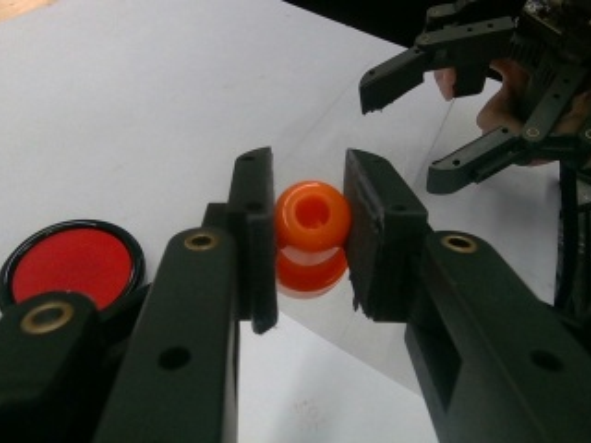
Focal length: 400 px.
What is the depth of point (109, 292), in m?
0.19
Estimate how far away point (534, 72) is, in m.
0.21
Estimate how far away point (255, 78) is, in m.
0.36
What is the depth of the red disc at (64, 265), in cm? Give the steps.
Real size ≈ 5.3 cm
Edges: (21, 262), (129, 271)
Size in the image = √((129 − 21)² + (271 − 262)²) = 108 px
Depth = focal length × real size ÷ size in the image = 400 × 5.3 ÷ 108 = 19.6 cm
